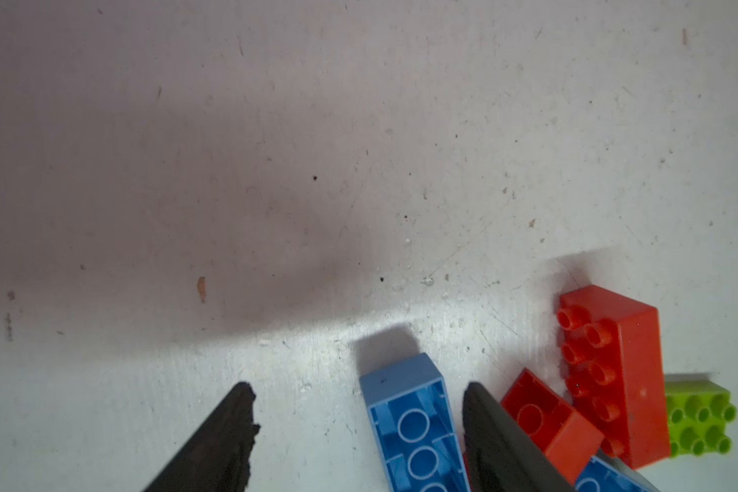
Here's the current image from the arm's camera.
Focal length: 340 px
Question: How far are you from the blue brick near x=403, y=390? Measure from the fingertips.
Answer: 4.1 cm.

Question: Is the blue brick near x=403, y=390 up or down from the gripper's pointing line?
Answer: Down.

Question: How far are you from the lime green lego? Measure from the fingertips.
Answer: 18.7 cm.

